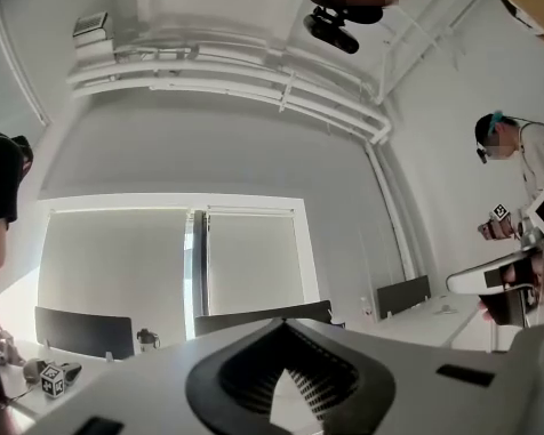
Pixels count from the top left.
The surface at column 225, row 102 has a depth from the camera of 1.6 metres.
The z-distance from the camera to the surface at column 376, row 231 is 1.4 metres.
The scene depth at the surface at column 173, row 243 is 1.0 metres.
When the surface at column 366, row 156 and the surface at column 290, row 276 are compared by camera distance, the farther is the surface at column 366, row 156.
The camera is separated from the surface at column 376, row 109 by 2.0 metres.
